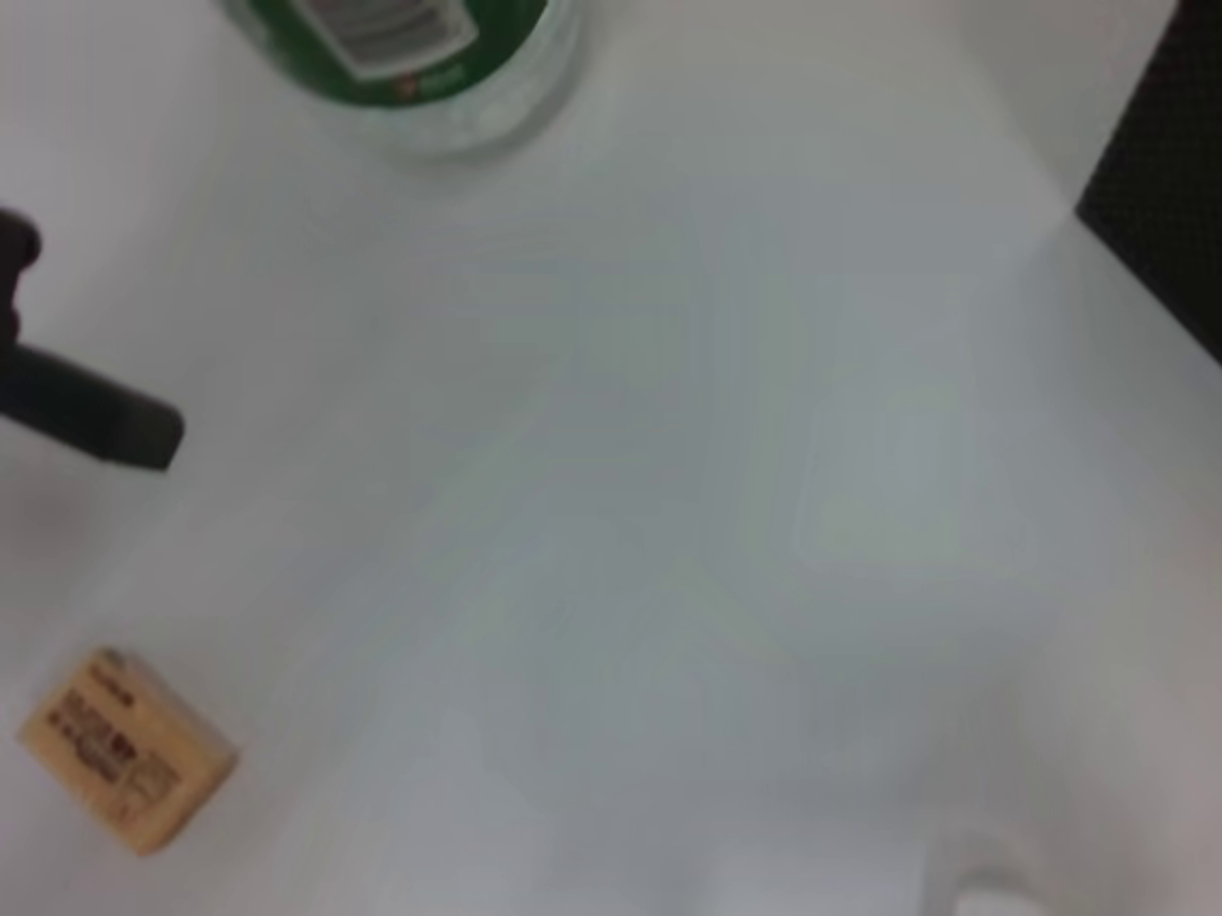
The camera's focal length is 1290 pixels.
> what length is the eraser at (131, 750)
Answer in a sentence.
From one end to the other, the eraser at (131, 750) is roughly 1.3 in.
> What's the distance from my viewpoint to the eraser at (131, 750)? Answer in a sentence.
The range from the camera to the eraser at (131, 750) is 9.1 in.
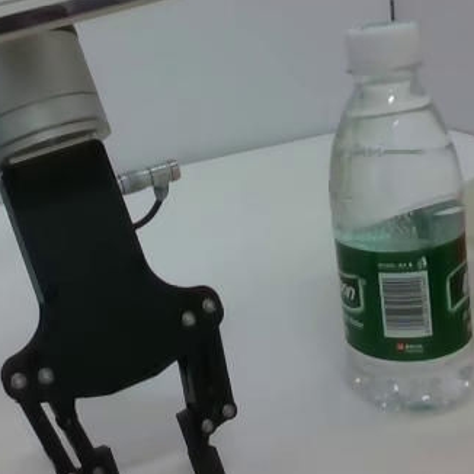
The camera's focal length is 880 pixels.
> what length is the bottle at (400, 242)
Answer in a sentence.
From one end to the other, the bottle at (400, 242) is roughly 6.9 in.
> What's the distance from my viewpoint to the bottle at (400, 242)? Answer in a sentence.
The range from the camera to the bottle at (400, 242) is 15.4 in.
